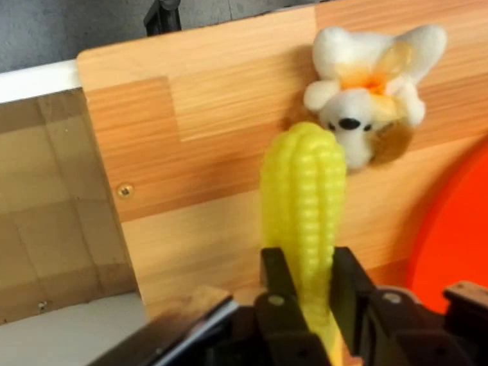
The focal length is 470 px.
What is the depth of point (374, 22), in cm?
21.5
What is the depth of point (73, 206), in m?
0.298
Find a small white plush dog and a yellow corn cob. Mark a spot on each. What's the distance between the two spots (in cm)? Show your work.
Small white plush dog: at (374, 65), depth ≈ 19.7 cm
Yellow corn cob: at (305, 166), depth ≈ 16.3 cm
Offset in the image plane ≈ 5.8 cm
Depth offset = 19.7 − 16.3 = 3.4 cm
Distance = √(offset in the image plane² + depth offset²) = √(5.8² + 3.4²) = 6.7 cm
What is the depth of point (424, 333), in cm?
10.5
